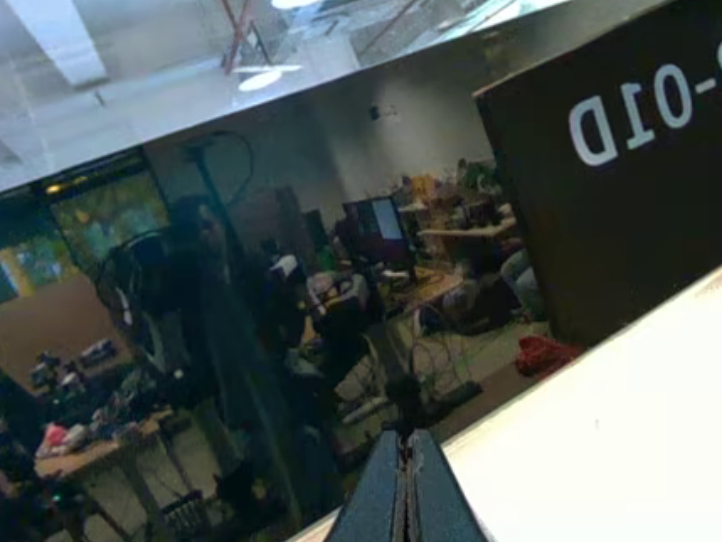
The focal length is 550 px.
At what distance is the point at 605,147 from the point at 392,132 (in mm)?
281

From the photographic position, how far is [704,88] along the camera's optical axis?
71.6 centimetres

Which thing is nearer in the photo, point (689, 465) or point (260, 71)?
point (260, 71)

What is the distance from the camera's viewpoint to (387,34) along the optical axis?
0.610 meters

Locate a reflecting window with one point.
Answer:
(209, 214)

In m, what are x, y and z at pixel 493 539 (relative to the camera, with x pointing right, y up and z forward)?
(0.156, -0.313, 0.625)

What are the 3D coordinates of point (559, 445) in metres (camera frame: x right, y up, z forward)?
(0.242, -0.212, 0.644)

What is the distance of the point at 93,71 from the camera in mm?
541

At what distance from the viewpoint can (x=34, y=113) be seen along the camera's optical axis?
531 mm

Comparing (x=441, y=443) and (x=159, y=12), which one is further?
(x=441, y=443)

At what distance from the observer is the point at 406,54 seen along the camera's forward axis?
62.0 centimetres

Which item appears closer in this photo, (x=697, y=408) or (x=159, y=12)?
(x=159, y=12)

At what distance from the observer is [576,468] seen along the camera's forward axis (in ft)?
2.144

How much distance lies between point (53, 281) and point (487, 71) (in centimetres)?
52.8

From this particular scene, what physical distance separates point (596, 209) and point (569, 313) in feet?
0.458

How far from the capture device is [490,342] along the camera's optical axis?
690mm

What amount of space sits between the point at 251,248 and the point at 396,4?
31.7 cm

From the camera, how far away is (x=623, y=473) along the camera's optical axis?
0.677 m
